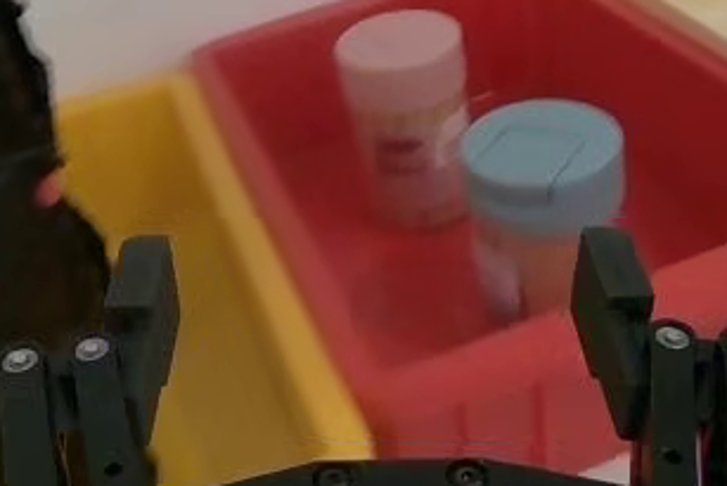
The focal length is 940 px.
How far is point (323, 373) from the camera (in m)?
0.24
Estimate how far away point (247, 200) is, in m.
0.32
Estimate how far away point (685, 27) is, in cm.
36.9
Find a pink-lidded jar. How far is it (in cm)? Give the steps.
Location: (401, 60)
Endpoints: (392, 11), (426, 227)
Apparent span = √((426 - 392)² + (227 - 11)²) = 219 px
Actual span ≈ 9.2 cm
Distance = focal length · actual span / apparent span = 940 · 9.2 / 219 = 39.5 cm
